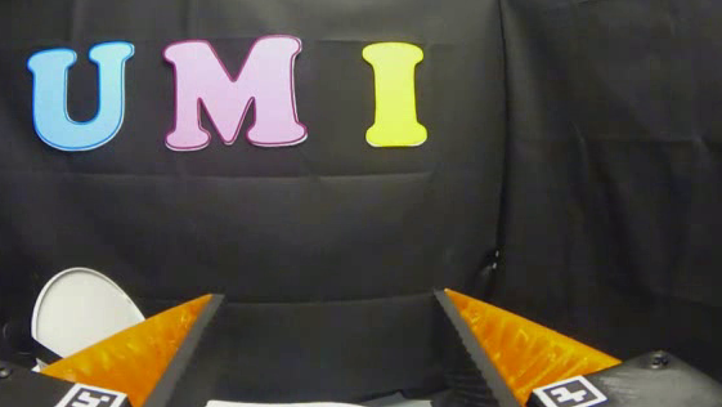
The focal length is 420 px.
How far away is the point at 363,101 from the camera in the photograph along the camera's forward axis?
100.5 cm

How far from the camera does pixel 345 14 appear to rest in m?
0.938

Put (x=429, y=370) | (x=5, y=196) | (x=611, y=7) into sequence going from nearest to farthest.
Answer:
1. (x=611, y=7)
2. (x=5, y=196)
3. (x=429, y=370)

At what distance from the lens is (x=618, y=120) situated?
2.607ft

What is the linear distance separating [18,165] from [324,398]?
1.231 meters

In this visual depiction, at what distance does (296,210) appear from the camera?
1.046 metres

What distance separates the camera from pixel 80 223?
36.86 inches

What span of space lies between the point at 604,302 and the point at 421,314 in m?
0.533

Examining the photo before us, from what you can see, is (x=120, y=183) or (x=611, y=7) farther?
(x=120, y=183)

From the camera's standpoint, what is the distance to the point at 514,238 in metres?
1.176

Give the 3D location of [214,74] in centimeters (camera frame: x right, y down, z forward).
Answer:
(-35.8, -35.0, 91.5)

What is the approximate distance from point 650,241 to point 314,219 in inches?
32.56

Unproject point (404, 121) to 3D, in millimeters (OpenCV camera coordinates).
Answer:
(113, -237, 1040)

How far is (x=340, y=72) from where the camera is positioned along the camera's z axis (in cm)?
97.6

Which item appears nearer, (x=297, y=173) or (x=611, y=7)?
(x=611, y=7)

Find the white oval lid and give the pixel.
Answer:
(83, 311)

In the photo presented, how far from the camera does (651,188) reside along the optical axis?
747 millimetres

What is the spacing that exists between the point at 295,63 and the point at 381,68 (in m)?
0.220
